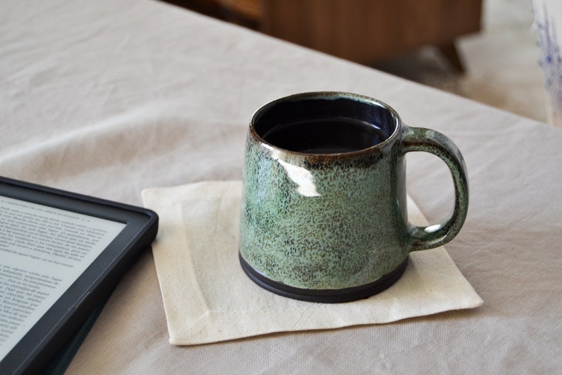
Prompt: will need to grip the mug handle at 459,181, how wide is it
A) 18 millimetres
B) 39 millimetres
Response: B)

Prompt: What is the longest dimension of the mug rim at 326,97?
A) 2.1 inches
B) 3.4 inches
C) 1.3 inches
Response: B)

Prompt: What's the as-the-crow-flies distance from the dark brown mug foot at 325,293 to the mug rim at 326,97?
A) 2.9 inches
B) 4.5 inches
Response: B)

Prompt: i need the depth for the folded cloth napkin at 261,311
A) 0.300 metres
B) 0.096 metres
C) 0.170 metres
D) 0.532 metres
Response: D)

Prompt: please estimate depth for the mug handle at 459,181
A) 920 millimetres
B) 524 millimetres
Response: B)

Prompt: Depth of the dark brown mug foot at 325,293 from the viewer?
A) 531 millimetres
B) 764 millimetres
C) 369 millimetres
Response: A)

